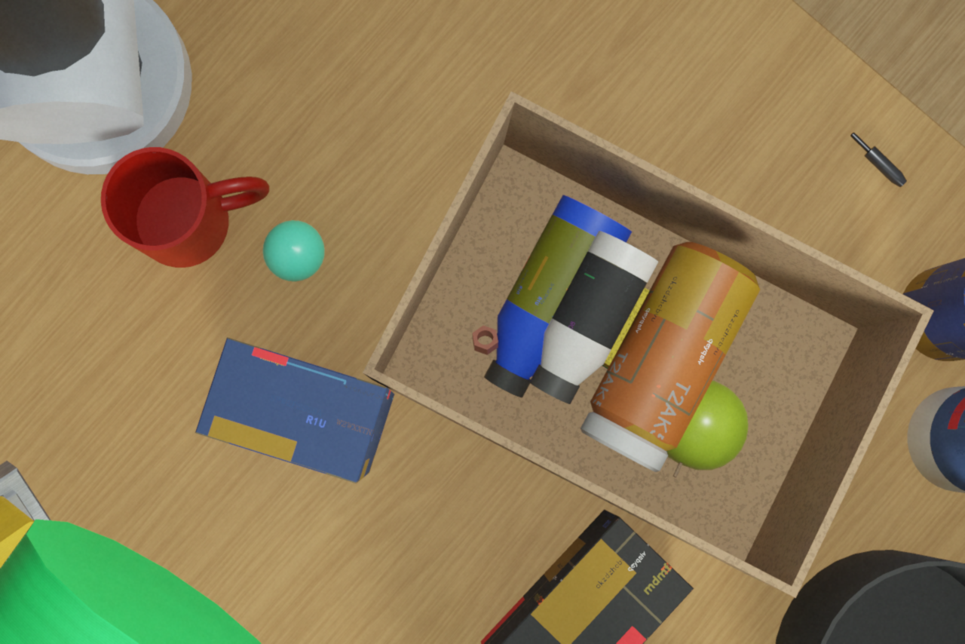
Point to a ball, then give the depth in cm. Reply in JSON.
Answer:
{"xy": [293, 250], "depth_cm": 82.8}

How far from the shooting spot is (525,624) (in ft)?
2.57

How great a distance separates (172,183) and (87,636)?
539mm

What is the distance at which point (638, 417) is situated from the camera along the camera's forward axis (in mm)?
752

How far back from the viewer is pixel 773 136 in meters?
0.89

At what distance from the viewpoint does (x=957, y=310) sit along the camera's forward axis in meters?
0.79

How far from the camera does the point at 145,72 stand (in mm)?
842

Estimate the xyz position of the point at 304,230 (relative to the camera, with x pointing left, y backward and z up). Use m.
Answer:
(0.122, -0.836, 0.063)

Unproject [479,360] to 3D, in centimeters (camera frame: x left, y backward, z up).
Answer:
(0.2, -86.7, -2.8)

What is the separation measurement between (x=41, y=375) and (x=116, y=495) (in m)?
0.10

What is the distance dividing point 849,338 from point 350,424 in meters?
0.39

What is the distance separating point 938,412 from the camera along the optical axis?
2.743ft

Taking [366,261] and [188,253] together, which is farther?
[366,261]

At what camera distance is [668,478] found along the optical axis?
0.87 meters

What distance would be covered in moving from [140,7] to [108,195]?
5.84 inches

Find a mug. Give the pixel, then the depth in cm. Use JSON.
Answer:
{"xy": [170, 205], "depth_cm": 86.6}

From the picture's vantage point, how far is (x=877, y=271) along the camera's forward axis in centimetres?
88.8
